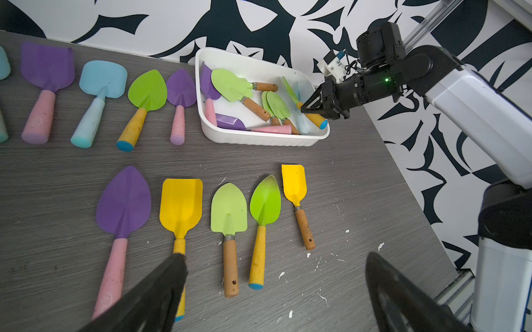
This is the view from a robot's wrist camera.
left/right shift for the yellow shovel located at (180, 216)	left 16.0 cm
left/right shift for the pink handle located at (109, 293)	left 20.8 cm
fingertip approach offset of the yellow shovel located at (180, 216)	18.6 cm
the pink handle located at (109, 293) along-axis offset from the jaw tips	7.8 cm
vertical TCP jog to the pink handle located at (109, 293) in wrist frame	down 16.4 cm
